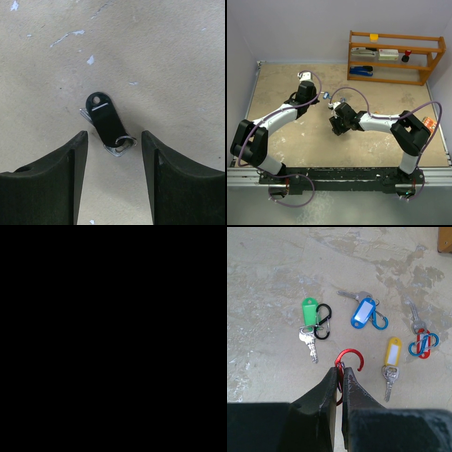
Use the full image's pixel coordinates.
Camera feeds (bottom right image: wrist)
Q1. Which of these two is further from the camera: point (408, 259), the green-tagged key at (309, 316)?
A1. Point (408, 259) lies farther out.

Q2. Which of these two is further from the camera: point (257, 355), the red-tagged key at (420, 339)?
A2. The red-tagged key at (420, 339) lies farther out.

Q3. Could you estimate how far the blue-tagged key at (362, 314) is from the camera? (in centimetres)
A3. I'd estimate 26.4 centimetres.

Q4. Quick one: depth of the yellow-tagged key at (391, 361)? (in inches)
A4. 10.6 inches, roughly.

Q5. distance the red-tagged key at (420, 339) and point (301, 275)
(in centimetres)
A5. Somewhere around 20.5 centimetres.

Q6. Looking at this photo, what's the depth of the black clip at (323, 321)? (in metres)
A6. Roughly 0.256 metres.

